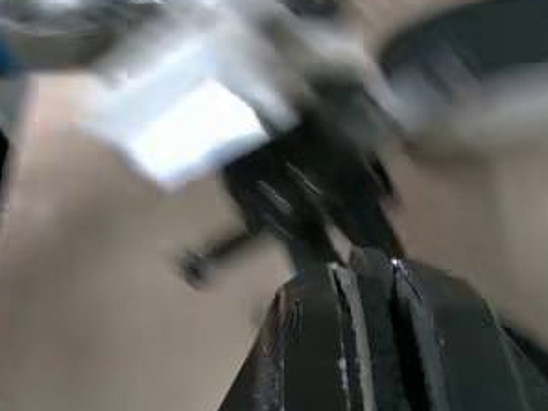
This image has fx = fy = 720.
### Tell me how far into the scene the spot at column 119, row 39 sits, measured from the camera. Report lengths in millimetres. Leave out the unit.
262

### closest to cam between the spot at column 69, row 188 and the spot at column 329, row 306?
spot at column 329, row 306

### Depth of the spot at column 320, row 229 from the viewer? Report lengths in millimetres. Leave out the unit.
212

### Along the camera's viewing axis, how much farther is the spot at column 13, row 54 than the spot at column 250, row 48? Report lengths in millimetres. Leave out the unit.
101

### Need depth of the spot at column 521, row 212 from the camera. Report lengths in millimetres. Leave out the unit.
262

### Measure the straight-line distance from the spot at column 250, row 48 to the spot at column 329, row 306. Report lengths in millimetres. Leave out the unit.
122

